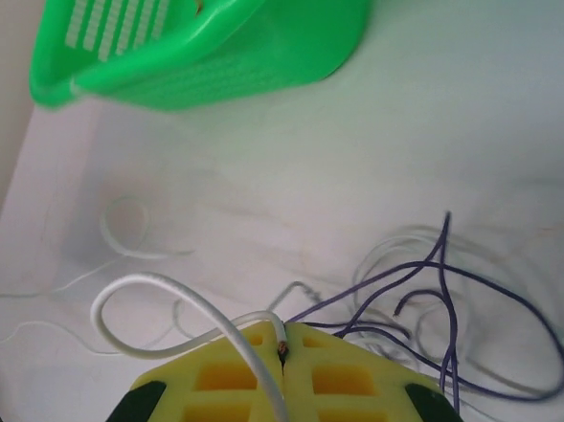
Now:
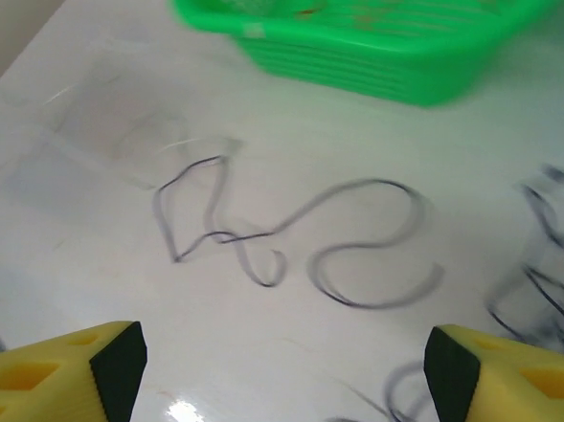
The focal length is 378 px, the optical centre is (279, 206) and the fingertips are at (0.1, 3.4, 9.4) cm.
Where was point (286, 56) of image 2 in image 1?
[152, 92]
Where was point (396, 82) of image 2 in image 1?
[255, 72]
